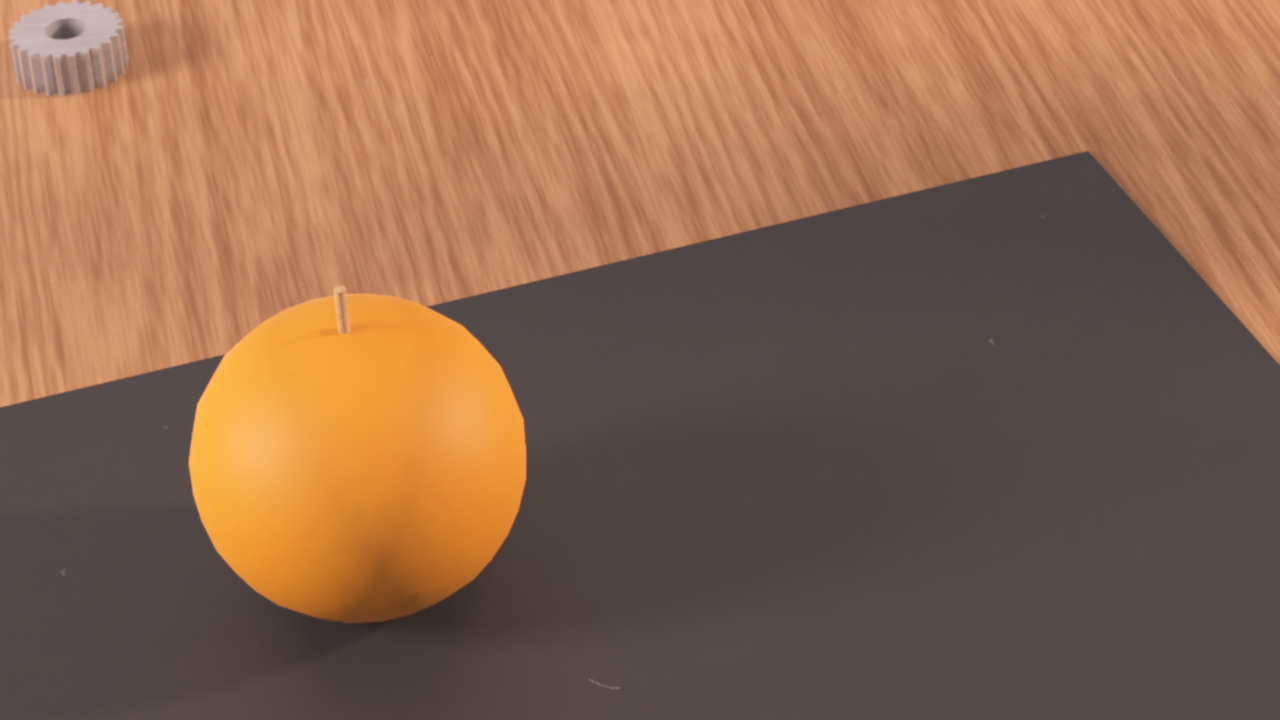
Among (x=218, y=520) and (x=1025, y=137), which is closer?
(x=218, y=520)

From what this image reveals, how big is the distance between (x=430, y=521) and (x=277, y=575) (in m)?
0.034

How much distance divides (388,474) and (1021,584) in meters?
0.138

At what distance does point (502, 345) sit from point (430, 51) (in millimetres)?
141

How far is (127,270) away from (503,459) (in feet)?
0.570

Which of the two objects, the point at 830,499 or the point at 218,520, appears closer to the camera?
the point at 218,520

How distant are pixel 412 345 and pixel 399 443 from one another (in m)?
0.023

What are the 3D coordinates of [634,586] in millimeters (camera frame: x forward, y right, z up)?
(756, -1, -48)

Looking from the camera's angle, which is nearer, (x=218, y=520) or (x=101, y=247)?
(x=218, y=520)

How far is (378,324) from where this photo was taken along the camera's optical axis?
2.385ft

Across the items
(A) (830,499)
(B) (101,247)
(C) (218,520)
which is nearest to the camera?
(C) (218,520)

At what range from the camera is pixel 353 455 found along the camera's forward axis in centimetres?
70.9

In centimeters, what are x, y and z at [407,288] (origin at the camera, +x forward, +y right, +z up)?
(85.4, -5.6, 1.7)

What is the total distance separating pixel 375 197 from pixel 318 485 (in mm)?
190

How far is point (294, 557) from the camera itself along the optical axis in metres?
0.717

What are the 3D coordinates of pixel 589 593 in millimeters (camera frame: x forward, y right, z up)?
(754, -11, -49)

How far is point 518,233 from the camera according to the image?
0.871 m

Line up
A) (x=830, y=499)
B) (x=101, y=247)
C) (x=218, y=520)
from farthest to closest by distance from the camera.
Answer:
1. (x=101, y=247)
2. (x=830, y=499)
3. (x=218, y=520)

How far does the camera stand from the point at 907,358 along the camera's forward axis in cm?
81.9

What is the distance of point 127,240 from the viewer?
87.7cm

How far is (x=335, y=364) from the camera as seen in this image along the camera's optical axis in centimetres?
71.7

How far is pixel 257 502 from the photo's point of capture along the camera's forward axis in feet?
2.345

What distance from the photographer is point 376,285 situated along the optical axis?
855mm
